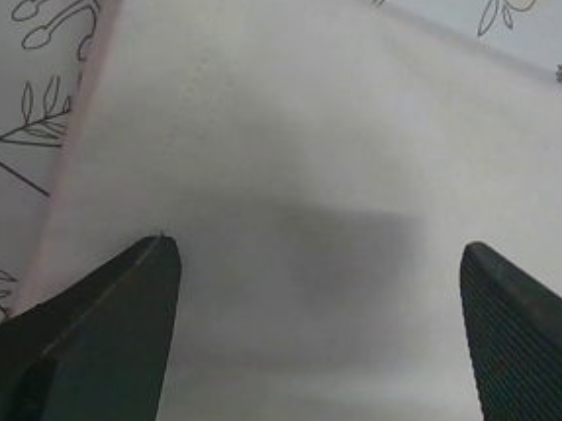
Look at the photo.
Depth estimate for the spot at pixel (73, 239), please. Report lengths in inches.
6 inches
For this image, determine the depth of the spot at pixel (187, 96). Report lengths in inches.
6 inches
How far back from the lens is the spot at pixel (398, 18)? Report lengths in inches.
6 inches
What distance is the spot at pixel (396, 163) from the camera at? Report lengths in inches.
6 inches
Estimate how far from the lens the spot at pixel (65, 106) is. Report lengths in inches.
6 inches
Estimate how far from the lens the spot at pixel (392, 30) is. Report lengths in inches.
6 inches
